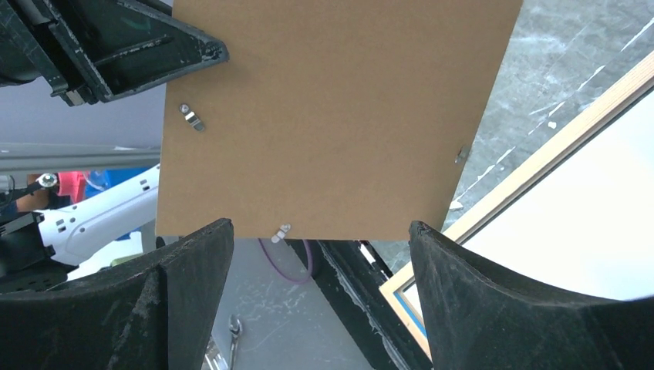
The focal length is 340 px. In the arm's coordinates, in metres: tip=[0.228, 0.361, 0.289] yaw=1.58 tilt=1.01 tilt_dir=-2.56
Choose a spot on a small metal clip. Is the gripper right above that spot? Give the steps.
Small metal clip: at (284, 227)
Spot straight below the gripper: (496, 185)
Gap right in the image ≈ -0.140 m
Gap up in the image ≈ -0.037 m
Image right, in the arm's axes = (cos(yaw), sin(yaw)) = (cos(1.58), sin(1.58)) = (-0.009, 1.000)
Image up, in the arm's axes = (-sin(yaw), cos(yaw)) = (-1.000, -0.009)
Move = gap right × image right + gap up × image up = -0.140 × (-0.009, 1.000) + (-0.037) × (-1.000, -0.009) = (0.038, -0.140) m
Target = tip + move = (0.228, 0.361) + (0.038, -0.140) = (0.266, 0.221) m
Length of the move = √(0.038² + (-0.140)²) = 0.145 m
Lined up (within 0.02 m)? 0.145 ≥ 0.02, so no
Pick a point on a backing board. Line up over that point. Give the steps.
Backing board: at (339, 107)
Spot straight below the gripper: (496, 185)
Gap right in the image ≈ -0.088 m
Gap up in the image ≈ 0.074 m
Image right, in the arm's axes = (cos(yaw), sin(yaw)) = (cos(1.58), sin(1.58)) = (-0.009, 1.000)
Image up, in the arm's axes = (-sin(yaw), cos(yaw)) = (-1.000, -0.009)
Move = gap right × image right + gap up × image up = -0.088 × (-0.009, 1.000) + 0.074 × (-1.000, -0.009) = (-0.073, -0.089) m
Target = tip + move = (0.228, 0.361) + (-0.073, -0.089) = (0.155, 0.272) m
Length of the move = √((-0.073)² + (-0.089)²) = 0.115 m
Lined up before moving (within 0.02 m)? 0.115 ≥ 0.02, so no
